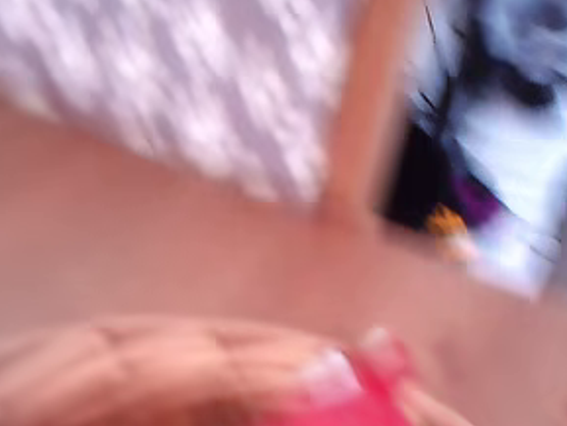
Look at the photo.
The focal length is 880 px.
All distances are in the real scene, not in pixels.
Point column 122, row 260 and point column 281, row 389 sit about 0.209 meters from each other.
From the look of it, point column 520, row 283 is 0.403 meters from the camera.
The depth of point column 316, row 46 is 0.417 meters.
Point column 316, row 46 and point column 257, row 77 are 0.035 meters apart.
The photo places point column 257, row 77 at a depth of 0.436 meters.
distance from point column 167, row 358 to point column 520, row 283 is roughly 0.247 meters
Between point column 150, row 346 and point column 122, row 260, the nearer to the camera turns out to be point column 150, row 346.
